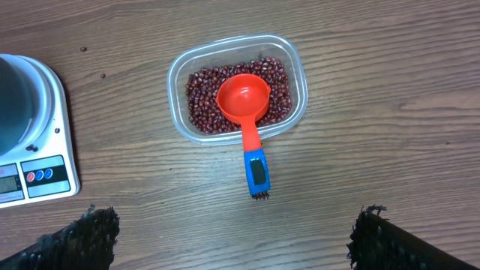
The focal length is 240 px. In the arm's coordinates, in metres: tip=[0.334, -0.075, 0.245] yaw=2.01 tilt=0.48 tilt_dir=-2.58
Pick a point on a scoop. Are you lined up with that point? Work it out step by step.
Scoop: pixel (244, 91)
Going straight down, the gripper lands at: (248, 174)
Gap right in the image ~ -0.008 m
Gap up in the image ~ 0.100 m
Image right, in the arm's axes = (cos(yaw), sin(yaw)) = (cos(2.01), sin(2.01)) = (-0.425, 0.905)
Image up, in the arm's axes = (-sin(yaw), cos(yaw)) = (-0.905, -0.425)
Move = gap right * image right + gap up * image up = -0.008 * (-0.425, 0.905) + 0.100 * (-0.905, -0.425) = (-0.087, -0.050) m
Goal = tip + move = (0.334, -0.075) + (-0.087, -0.050) = (0.247, -0.125) m
Length of the move = sqrt((-0.087)**2 + (-0.050)**2) = 0.100 m
Lined up (within 0.02 m)? 0.100 >= 0.02, so no
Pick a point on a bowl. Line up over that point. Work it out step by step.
Bowl: pixel (230, 51)
Going straight down, the gripper lands at: (248, 174)
Gap right in the image ~ -0.024 m
Gap up in the image ~ 0.143 m
Image right, in the arm's axes = (cos(yaw), sin(yaw)) = (cos(2.01), sin(2.01)) = (-0.425, 0.905)
Image up, in the arm's axes = (-sin(yaw), cos(yaw)) = (-0.905, -0.425)
Move = gap right * image right + gap up * image up = -0.024 * (-0.425, 0.905) + 0.143 * (-0.905, -0.425) = (-0.119, -0.082) m
Goal = tip + move = (0.334, -0.075) + (-0.119, -0.082) = (0.215, -0.157) m
Length of the move = sqrt((-0.119)**2 + (-0.082)**2) = 0.145 m
Already lined up (within 0.02 m)? 0.145 >= 0.02, so no
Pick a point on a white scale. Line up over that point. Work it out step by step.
White scale: pixel (39, 177)
Going straight down, the gripper lands at: (248, 174)
Gap right in the image ~ -0.310 m
Gap up in the image ~ -0.019 m
Image right, in the arm's axes = (cos(yaw), sin(yaw)) = (cos(2.01), sin(2.01)) = (-0.425, 0.905)
Image up, in the arm's axes = (-sin(yaw), cos(yaw)) = (-0.905, -0.425)
Move = gap right * image right + gap up * image up = -0.310 * (-0.425, 0.905) + (-0.019) * (-0.905, -0.425) = (0.149, -0.272) m
Goal = tip + move = (0.334, -0.075) + (0.149, -0.272) = (0.483, -0.347) m
Length of the move = sqrt(0.149**2 + (-0.272)**2) = 0.310 m
Already lined up (within 0.02 m)? 0.310 >= 0.02, so no
